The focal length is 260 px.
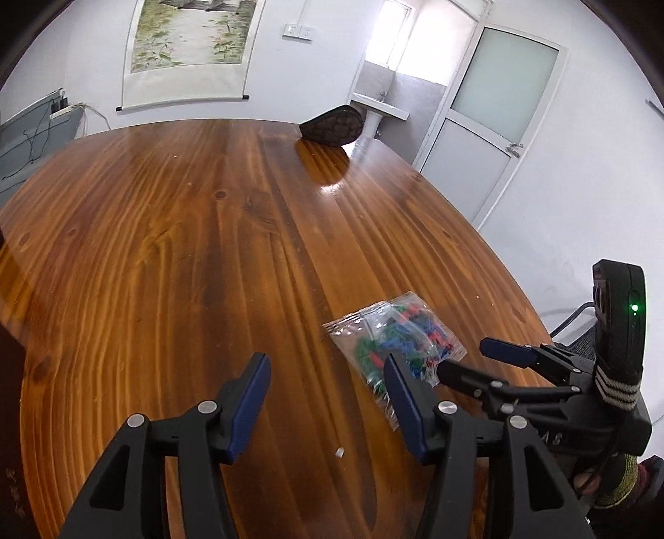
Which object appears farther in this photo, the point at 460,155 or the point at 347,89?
the point at 460,155

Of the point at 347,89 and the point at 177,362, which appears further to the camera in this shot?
the point at 347,89

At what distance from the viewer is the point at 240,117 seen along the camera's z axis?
3.863 feet

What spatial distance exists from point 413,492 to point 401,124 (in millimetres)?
2599

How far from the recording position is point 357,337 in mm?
196

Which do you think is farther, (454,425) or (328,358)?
(328,358)

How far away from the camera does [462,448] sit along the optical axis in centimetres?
5.4

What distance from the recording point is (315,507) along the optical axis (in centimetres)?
11.3

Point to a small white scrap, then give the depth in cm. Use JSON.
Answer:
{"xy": [340, 452], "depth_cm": 14.1}

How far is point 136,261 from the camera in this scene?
7.41 inches

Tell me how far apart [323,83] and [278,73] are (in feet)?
0.933

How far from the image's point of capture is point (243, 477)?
116 millimetres

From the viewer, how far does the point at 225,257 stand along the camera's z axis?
0.221 metres

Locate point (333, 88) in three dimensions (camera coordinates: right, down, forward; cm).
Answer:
(4.5, -124.4, 120.6)

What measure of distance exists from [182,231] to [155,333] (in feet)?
0.387

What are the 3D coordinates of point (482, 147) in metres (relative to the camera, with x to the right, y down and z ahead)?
(1.065, -0.979, 1.304)

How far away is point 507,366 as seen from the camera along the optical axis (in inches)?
9.00

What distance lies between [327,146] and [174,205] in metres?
0.382
